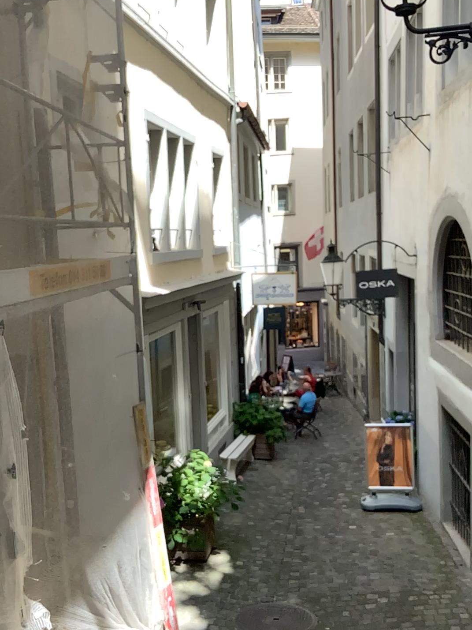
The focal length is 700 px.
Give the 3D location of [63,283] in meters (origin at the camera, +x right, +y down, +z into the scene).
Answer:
(-0.87, -0.16, 3.55)

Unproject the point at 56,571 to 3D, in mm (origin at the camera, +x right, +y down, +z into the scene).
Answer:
(-892, 1278, 3447)

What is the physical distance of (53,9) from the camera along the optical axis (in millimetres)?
3534

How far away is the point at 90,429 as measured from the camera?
12.5 feet

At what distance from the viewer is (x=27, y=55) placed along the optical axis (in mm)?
3171

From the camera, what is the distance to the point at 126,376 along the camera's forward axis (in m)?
4.23

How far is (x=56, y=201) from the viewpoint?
3480 millimetres

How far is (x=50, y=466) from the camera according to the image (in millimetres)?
3370

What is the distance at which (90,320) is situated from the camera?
389 centimetres

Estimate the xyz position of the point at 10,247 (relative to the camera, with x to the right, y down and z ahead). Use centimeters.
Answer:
(-94, -28, 293)

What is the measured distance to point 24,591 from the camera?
280 centimetres

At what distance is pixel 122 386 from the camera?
13.7 feet
